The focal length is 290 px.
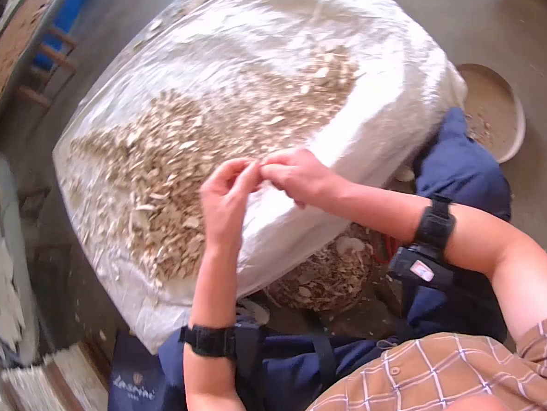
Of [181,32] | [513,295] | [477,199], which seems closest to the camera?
[513,295]

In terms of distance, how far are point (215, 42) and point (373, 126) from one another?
1.151 ft

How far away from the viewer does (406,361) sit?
24.4 centimetres

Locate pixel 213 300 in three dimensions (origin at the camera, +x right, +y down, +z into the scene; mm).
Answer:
(-73, 107, 314)

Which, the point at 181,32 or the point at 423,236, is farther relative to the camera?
the point at 181,32

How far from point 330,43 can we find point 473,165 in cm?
32.6

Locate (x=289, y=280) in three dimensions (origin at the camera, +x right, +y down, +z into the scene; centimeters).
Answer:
(3.6, 18.5, 69.5)

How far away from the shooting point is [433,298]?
357 millimetres

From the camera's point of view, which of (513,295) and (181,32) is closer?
(513,295)

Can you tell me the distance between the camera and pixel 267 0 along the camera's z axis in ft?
1.529

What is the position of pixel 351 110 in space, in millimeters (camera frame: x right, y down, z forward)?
(118, -150, 419)

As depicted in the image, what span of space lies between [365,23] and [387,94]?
0.503ft

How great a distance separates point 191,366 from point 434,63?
0.576 m

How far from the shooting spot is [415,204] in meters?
0.274

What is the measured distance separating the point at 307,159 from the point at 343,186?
5.0cm

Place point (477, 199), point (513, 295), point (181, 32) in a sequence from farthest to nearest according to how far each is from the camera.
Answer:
point (181, 32), point (477, 199), point (513, 295)

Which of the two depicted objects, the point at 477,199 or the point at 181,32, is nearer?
the point at 477,199

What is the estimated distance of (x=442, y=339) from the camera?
226 millimetres

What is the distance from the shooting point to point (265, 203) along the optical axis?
455 mm

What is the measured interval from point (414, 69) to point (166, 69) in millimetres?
485

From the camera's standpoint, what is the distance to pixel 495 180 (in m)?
0.257

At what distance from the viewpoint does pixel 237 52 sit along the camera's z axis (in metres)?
0.481

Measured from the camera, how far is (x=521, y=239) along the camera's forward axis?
0.689ft
